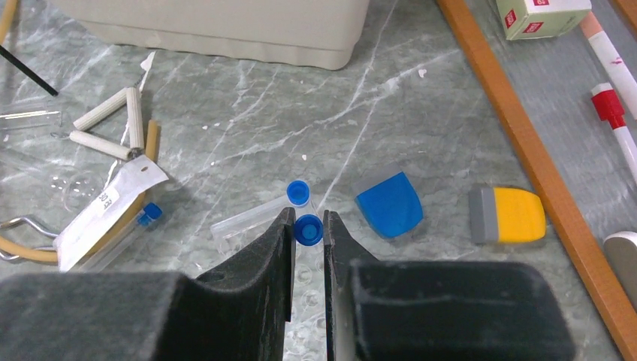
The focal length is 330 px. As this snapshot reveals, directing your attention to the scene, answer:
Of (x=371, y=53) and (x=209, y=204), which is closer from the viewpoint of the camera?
(x=209, y=204)

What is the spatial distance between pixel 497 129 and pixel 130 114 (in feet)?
1.072

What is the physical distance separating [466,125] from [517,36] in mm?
98

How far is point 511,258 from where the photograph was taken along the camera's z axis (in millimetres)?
263

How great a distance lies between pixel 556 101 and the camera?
0.299 meters

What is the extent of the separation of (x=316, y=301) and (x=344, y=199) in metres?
0.084

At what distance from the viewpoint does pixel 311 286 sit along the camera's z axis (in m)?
0.253

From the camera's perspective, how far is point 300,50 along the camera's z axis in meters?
0.279

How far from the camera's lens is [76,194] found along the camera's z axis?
26.7cm

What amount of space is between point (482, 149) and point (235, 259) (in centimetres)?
26.5

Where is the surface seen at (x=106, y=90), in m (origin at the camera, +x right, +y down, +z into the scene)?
(-0.203, -0.082, 0.300)

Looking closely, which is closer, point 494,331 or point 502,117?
point 494,331

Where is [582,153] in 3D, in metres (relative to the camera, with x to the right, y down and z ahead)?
(0.227, -0.023, 0.284)

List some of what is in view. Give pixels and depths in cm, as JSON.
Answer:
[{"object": "blue-capped tube", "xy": [308, 230], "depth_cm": 14.4}]

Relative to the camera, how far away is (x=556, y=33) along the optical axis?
0.303 m

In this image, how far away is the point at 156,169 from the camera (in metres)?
0.251

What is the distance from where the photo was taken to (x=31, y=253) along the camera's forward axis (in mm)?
247

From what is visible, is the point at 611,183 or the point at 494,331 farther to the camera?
the point at 611,183
